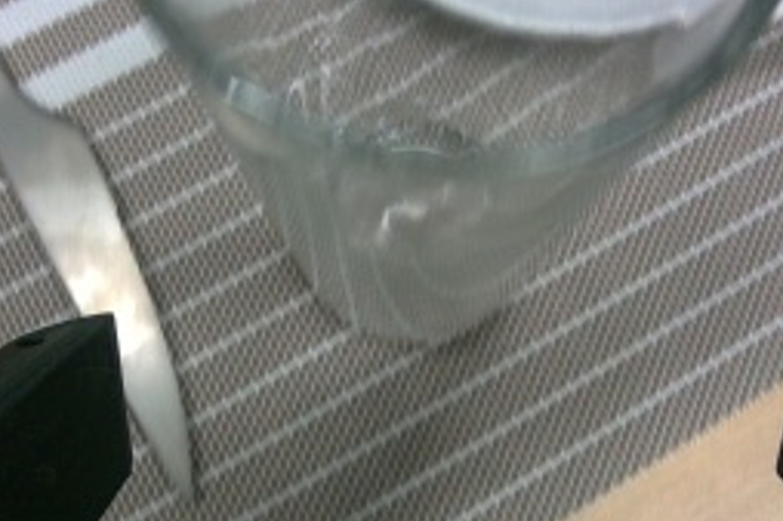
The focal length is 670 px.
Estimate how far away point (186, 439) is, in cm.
15.6
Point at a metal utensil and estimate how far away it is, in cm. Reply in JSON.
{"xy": [38, 146], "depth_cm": 16.8}
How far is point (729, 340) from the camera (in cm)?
16.3
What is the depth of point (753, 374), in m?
0.162
